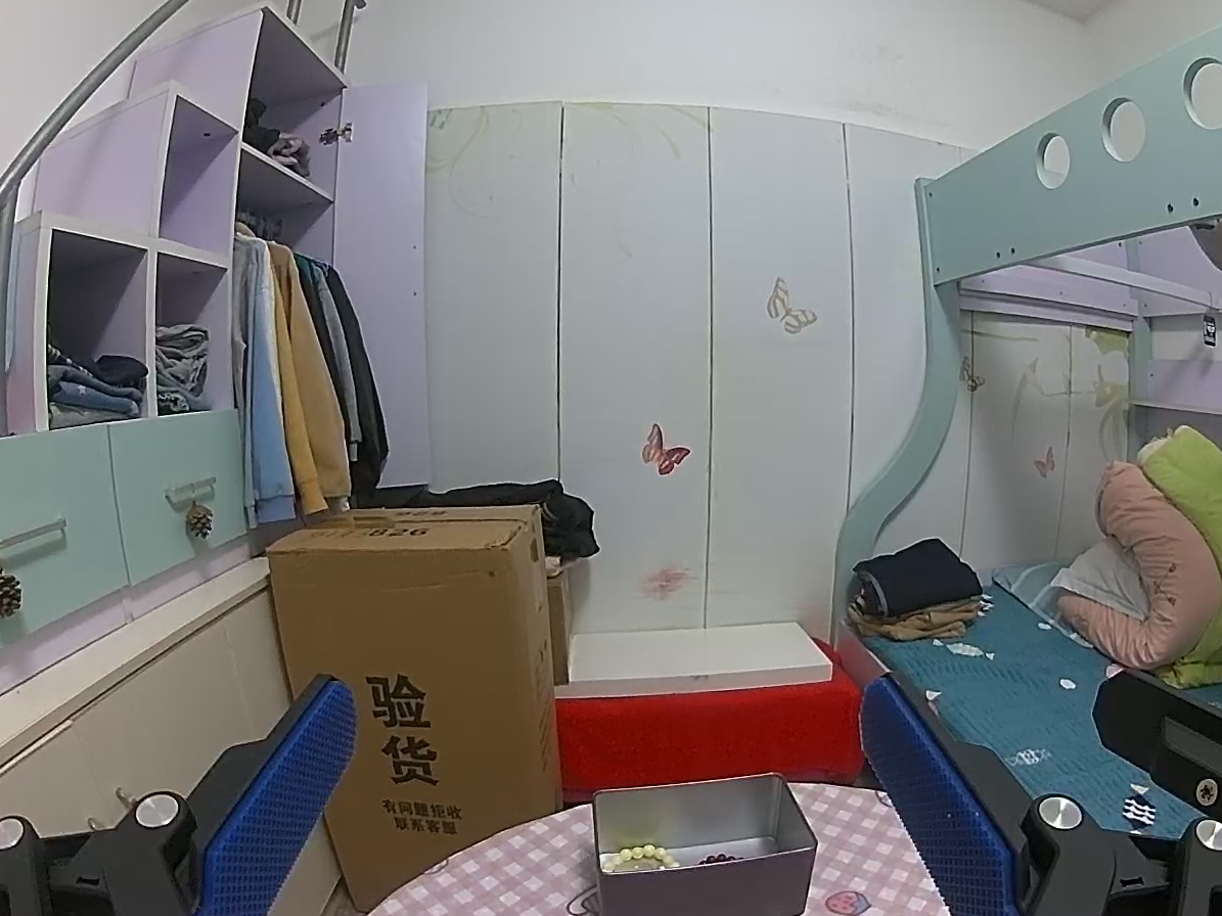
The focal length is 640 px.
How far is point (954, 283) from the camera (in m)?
1.564
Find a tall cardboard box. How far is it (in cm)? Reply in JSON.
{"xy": [425, 609], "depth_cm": 96.8}
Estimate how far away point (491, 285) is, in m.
1.594
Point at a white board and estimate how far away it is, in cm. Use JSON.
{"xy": [636, 309], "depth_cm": 161.7}
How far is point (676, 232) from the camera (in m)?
1.583
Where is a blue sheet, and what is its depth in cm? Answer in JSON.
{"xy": [1016, 687], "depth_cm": 115.4}
